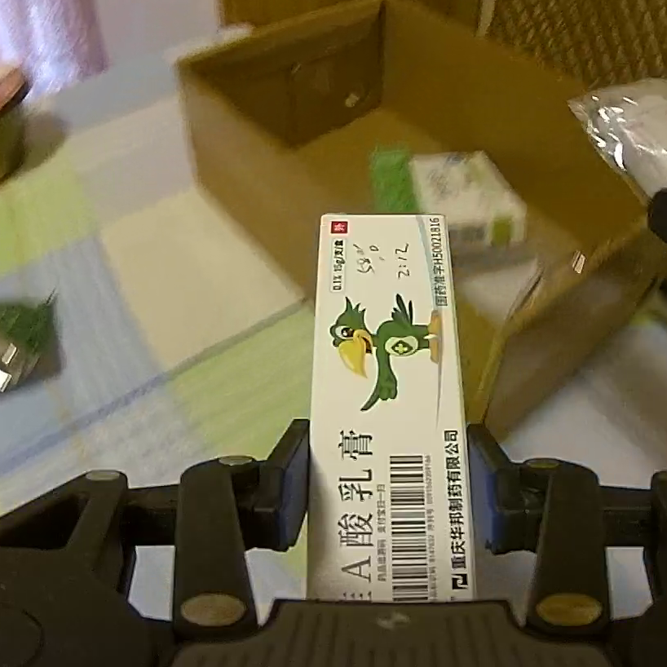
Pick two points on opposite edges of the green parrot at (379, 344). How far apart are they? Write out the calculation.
Real size ≈ 2.2 cm
Endpoints: (343, 360), (423, 326)
Size in pixels = √((423 - 343)² + (360 - 326)²) = 87 px
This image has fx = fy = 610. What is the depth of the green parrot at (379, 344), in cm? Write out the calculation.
Distance = focal length · real size / size in pixels = 610 · 2.2 / 87 = 15.4 cm
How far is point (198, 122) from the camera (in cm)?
43.0
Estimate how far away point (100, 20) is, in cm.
126.7
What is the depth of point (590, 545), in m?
0.07
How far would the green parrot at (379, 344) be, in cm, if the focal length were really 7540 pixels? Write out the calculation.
Distance = focal length · real size / size in pixels = 7540 · 2.2 / 87 = 190.7 cm
